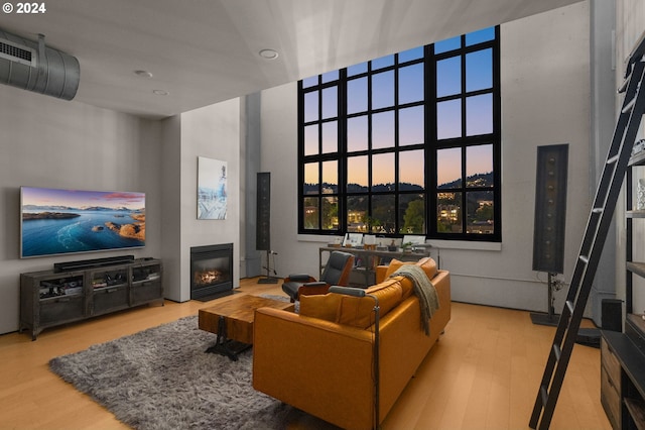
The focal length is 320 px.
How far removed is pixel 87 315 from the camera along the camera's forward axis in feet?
12.8

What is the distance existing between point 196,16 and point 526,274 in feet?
16.4

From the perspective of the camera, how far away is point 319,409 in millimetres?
1935

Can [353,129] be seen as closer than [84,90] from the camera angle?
No

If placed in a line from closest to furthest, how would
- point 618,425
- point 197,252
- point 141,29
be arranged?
point 618,425 → point 141,29 → point 197,252

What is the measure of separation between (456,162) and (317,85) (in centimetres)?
325

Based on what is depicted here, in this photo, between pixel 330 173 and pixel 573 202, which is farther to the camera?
pixel 330 173

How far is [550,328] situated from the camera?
12.5 feet

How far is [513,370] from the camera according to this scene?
2.79 m

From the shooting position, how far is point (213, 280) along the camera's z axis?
5355 mm

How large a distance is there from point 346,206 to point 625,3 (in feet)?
14.7

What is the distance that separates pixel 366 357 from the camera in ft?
5.85

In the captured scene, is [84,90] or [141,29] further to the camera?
[84,90]

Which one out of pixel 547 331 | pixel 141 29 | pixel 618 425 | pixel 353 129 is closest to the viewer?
pixel 618 425

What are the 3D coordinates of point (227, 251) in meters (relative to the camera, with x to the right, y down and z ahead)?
(-1.67, 0.64, 5.53)

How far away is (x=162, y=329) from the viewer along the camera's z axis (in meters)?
3.69

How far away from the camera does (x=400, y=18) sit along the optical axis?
2.41 m

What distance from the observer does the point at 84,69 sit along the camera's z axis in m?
3.27

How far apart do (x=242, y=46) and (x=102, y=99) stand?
254 cm

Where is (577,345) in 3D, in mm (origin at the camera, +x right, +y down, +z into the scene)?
(2684, 1371, 3322)

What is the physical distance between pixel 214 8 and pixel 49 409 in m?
3.10

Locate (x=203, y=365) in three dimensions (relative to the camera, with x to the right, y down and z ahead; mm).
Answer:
(-1066, 1345, 2822)

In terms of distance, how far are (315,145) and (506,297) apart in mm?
4346
